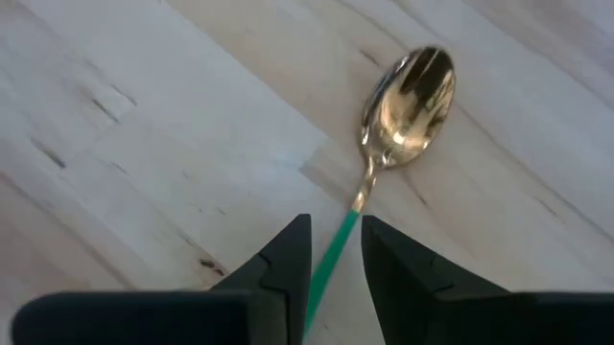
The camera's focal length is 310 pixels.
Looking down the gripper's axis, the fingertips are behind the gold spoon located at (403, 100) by 3.8 centimetres.
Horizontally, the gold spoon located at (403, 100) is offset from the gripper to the right.
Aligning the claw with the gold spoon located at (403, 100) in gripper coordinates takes 3.0 centimetres to the right and 3.9 centimetres up.
